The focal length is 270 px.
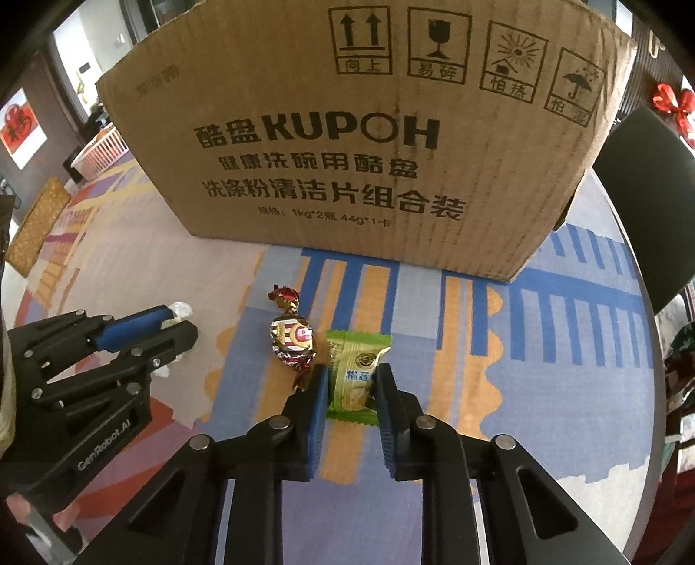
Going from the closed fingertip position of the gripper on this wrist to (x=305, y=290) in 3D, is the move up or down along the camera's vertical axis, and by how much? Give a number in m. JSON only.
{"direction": "up", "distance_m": 0.042}

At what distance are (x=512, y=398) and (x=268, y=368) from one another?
0.13 m

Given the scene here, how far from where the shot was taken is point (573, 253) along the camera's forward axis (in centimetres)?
14.9

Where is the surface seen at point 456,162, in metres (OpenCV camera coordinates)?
(0.037, -0.048, 0.081)

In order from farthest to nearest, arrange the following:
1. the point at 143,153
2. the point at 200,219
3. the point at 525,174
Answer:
the point at 200,219, the point at 143,153, the point at 525,174

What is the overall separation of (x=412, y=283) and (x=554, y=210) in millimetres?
88

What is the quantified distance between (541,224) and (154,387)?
0.23 meters

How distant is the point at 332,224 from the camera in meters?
0.14

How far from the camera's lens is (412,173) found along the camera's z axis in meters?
0.09

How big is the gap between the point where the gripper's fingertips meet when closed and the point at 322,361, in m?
0.02

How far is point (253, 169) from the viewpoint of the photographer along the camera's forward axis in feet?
0.35

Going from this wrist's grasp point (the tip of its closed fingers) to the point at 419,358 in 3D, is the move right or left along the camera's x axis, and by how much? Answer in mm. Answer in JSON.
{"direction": "right", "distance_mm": 34}

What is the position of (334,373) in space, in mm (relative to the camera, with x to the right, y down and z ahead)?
(-7, 33, 115)

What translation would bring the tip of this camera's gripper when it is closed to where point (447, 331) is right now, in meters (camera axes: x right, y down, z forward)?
(0.050, -0.019, 0.007)

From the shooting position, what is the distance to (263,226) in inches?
5.93

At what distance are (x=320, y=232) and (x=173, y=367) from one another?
0.13 meters

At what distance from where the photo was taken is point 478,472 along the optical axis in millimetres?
60

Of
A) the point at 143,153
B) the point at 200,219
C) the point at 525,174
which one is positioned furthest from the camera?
the point at 200,219

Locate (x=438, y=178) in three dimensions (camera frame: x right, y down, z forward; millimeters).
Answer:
(33, -46, 90)

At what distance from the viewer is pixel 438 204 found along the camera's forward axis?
103 millimetres

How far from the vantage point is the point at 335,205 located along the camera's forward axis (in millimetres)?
121

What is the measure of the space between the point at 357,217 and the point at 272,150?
0.170 ft

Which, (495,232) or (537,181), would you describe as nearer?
(537,181)

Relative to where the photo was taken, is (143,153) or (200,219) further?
(200,219)

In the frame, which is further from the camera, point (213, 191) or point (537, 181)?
point (213, 191)

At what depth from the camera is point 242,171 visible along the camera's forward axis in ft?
0.36
